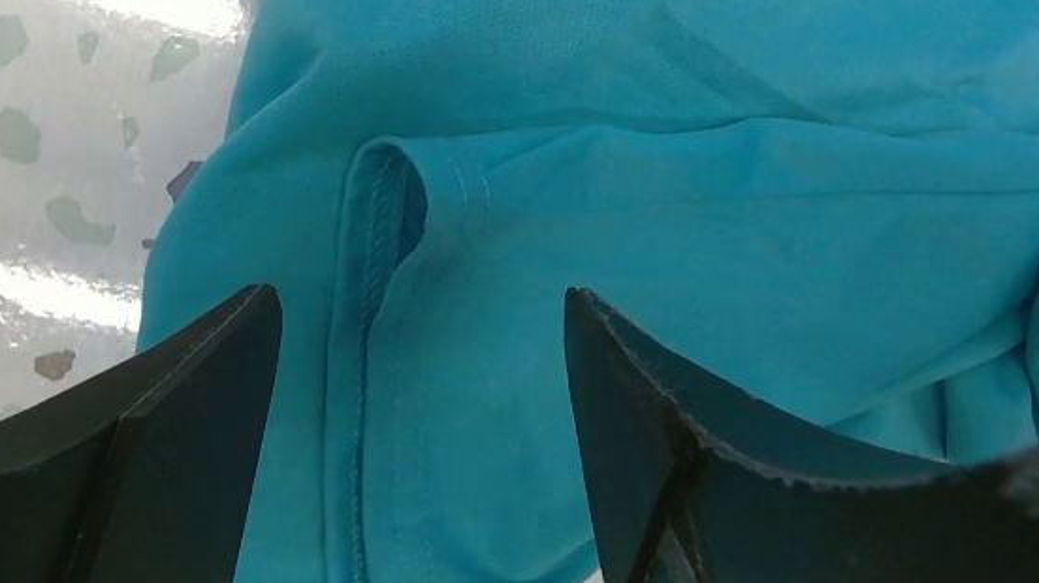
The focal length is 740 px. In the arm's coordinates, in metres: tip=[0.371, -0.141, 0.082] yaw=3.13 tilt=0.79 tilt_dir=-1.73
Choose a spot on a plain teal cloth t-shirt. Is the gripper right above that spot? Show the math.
Plain teal cloth t-shirt: pixel (659, 17)
Where the gripper would land: (408, 280)
Offset right in the picture ≈ 0.062 m
Offset up in the picture ≈ 0.063 m
Picture right, in the arm's axes = (cos(yaw), sin(yaw)) = (cos(3.13), sin(3.13)) = (-1.000, 0.012)
Picture up, in the arm's axes = (-sin(yaw), cos(yaw)) = (-0.012, -1.000)
Move = offset right × picture right + offset up × picture up = 0.062 × (-1.000, 0.012) + 0.063 × (-0.012, -1.000) = (-0.063, -0.062) m
Goal = tip + move = (0.371, -0.141) + (-0.063, -0.062) = (0.308, -0.203) m
Length of the move = √((-0.063)² + (-0.062)²) = 0.088 m
Lined up (within 0.02 m)? 0.088 ≥ 0.02, so no
